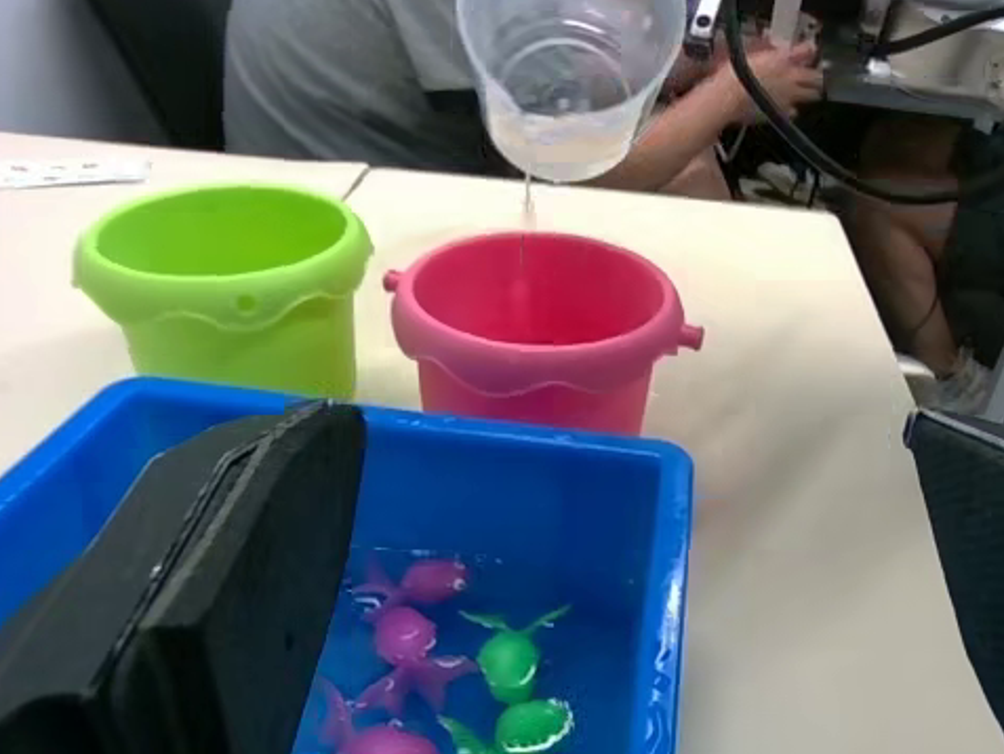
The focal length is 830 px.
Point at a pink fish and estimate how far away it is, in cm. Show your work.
Location: (432, 582)
Edges: (361, 583), (464, 588)
Apparent span = sqrt((464 - 361)^2 + (588 - 583)^2) = 103 px
Actual span ≈ 3.6 cm
Distance = focal length * actual span / apparent span = 830 * 3.6 / 103 = 29.0 cm
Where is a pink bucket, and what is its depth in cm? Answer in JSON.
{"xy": [548, 329], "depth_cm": 39.3}
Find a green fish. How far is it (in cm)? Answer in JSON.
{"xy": [510, 656], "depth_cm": 25.2}
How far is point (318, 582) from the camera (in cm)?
8.0
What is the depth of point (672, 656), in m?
0.207
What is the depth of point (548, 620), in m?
0.285
